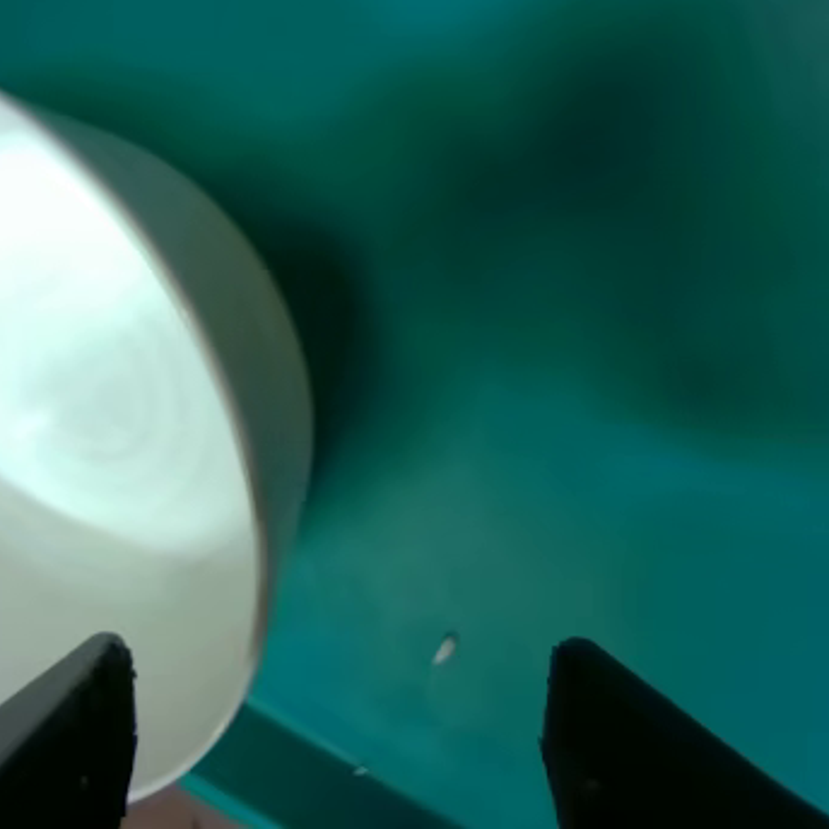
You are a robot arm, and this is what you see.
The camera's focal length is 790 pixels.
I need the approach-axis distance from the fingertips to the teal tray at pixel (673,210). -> around 40mm
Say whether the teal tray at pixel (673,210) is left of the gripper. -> no
